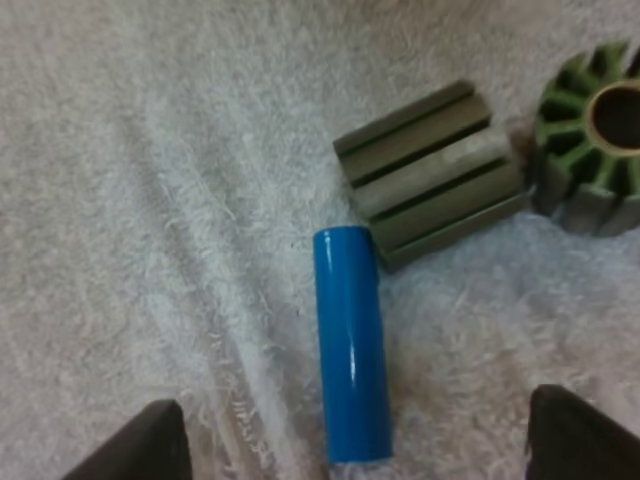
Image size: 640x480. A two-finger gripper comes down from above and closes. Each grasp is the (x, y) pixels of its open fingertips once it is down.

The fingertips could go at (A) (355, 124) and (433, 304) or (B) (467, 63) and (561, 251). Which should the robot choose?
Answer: A

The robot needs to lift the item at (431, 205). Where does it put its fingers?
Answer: [[377, 82], [477, 319]]

